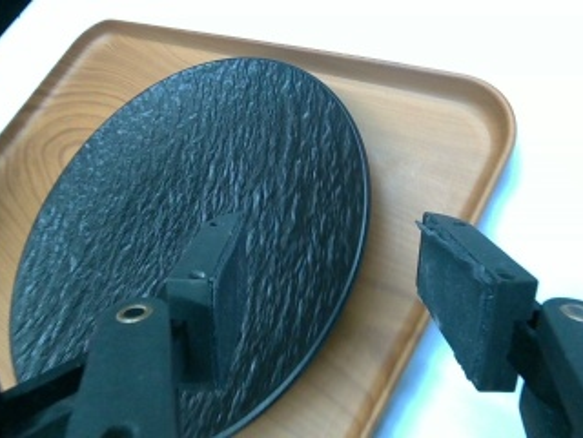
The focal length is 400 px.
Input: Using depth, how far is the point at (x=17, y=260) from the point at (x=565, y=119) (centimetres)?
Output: 34 cm
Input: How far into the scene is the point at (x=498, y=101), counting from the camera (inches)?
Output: 7 in
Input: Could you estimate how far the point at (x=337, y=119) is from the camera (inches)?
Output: 7 in
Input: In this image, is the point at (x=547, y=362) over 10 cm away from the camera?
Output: No
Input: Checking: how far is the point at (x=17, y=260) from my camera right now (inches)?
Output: 11 in
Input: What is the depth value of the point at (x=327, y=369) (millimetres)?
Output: 161 mm
